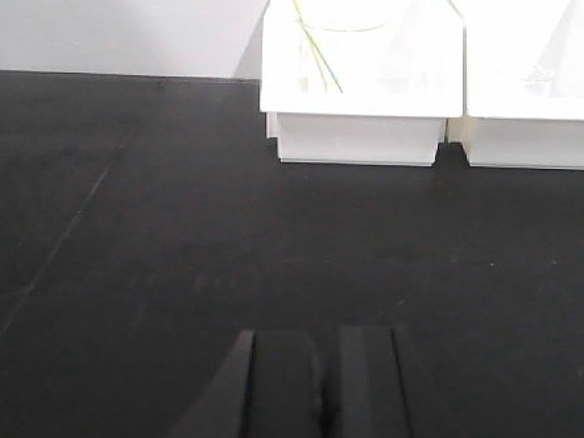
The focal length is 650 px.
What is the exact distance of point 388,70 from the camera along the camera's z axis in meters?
0.662

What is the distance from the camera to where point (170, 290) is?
0.391 m

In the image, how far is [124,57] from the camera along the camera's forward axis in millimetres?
722

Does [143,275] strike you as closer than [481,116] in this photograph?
Yes

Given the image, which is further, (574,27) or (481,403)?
(574,27)

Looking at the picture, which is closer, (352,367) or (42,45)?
(352,367)

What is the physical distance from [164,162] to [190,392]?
10.22 inches

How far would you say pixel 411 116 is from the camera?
1.592 feet

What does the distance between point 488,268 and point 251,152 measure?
0.766 ft

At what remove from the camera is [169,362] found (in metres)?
0.340

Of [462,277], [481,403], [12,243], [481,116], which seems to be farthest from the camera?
[481,116]

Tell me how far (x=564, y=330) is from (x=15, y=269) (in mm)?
328

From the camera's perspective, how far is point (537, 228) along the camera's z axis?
1.477ft

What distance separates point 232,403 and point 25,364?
282 mm

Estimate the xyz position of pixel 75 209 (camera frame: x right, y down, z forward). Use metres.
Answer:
(-0.154, -0.007, 0.474)

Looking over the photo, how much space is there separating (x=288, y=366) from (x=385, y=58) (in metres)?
0.605

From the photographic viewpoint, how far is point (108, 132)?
58.9 centimetres

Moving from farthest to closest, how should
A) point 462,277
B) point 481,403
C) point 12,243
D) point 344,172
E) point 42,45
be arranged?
point 42,45 > point 344,172 > point 12,243 > point 462,277 > point 481,403

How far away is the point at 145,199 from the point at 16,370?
17.7 centimetres

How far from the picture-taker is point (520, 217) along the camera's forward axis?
464 millimetres

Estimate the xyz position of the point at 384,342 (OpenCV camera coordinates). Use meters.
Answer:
(0.015, 0.020, 0.105)

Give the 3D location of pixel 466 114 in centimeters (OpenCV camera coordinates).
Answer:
(14.0, -8.4, 51.6)

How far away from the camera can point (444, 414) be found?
88 millimetres
